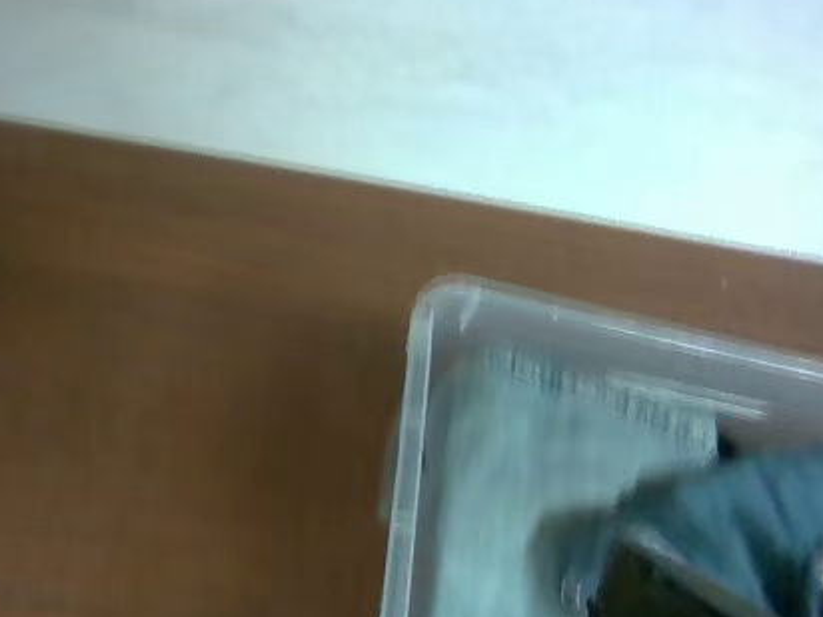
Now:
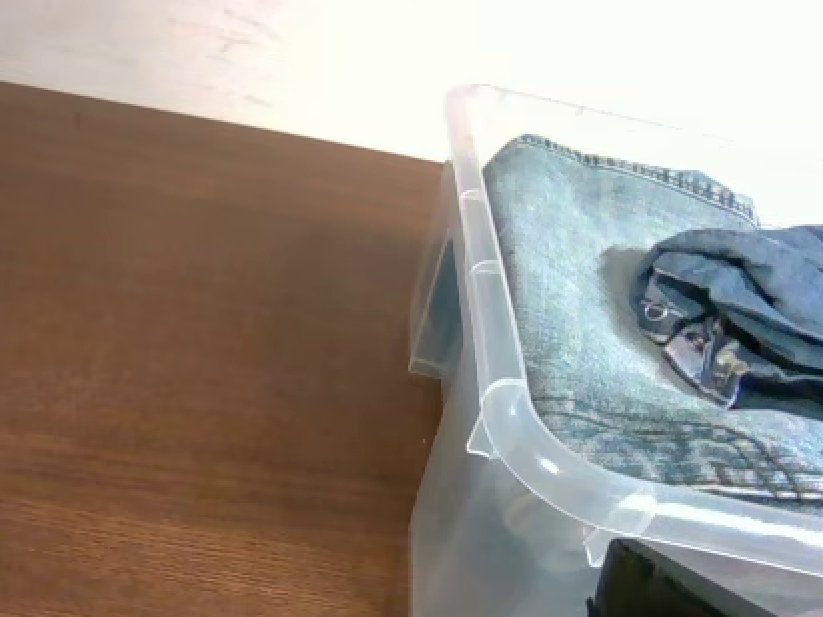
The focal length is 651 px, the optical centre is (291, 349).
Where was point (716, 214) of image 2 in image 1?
[667, 449]
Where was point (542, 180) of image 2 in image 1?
[501, 419]
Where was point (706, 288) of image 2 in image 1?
hidden
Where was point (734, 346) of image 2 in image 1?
out of view
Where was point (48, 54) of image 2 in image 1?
[44, 95]
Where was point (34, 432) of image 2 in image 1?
[51, 612]
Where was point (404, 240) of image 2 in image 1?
[398, 330]
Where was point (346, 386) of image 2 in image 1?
[320, 538]
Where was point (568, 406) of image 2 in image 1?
out of view
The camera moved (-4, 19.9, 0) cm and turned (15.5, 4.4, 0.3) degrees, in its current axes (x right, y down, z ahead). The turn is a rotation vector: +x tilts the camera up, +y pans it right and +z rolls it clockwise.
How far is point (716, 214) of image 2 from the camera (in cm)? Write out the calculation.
In image 1: (667, 449)
Lens distortion: small
Without the rotation = (667, 449) rotated by (-15.5, -4.4, -0.3) degrees = (631, 631)
Disparity in y = 631 - 214 = 417 px
Pixels from centre = 631 - 349 = 282 px
Depth = (focal length × move down - pixels from centre × move ahead) / disparity = (651 × 19.9 - 282 × 0) / 417 = (12954.9 - 0) / 417 = 12954.9 / 417 = 31.1 cm
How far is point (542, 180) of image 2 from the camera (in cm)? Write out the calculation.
In image 1: (501, 419)
Lens distortion: small
Without the rotation = (501, 419) rotated by (-15.5, -4.4, -0.3) degrees = (460, 602)
Disparity in y = 602 - 180 = 422 px
Pixels from centre = 602 - 349 = 253 px
Depth = (focal length × move down - pixels from centre × move ahead) / disparity = (651 × 19.9 - 253 × 0) / 422 = (12954.9 - 0) / 422 = 12954.9 / 422 = 30.7 cm
